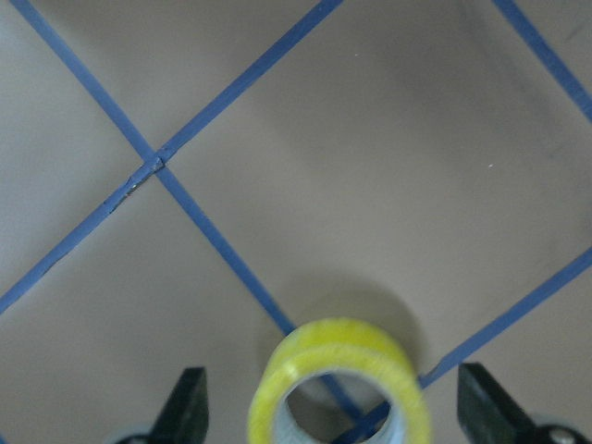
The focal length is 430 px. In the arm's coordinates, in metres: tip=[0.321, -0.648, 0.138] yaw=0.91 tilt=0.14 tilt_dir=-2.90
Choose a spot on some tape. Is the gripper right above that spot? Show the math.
Tape: pixel (344, 346)
Spot straight below the gripper: (337, 298)
Offset right in the image ≈ 0.005 m
Offset up in the image ≈ -0.019 m
Image right, in the arm's axes = (cos(yaw), sin(yaw)) = (cos(0.91), sin(0.91)) = (0.614, 0.790)
Image up, in the arm's axes = (-sin(yaw), cos(yaw)) = (-0.790, 0.614)
Move = offset right × image right + offset up × image up = 0.005 × (0.614, 0.790) + (-0.019) × (-0.790, 0.614) = (0.018, -0.008) m
Goal = tip + move = (0.321, -0.648) + (0.018, -0.008) = (0.339, -0.656) m
Distance to move = √(0.018² + (-0.008)²) = 0.01970 m
Lined up (within 0.02 m)? 0.01970 < 0.02, so yes
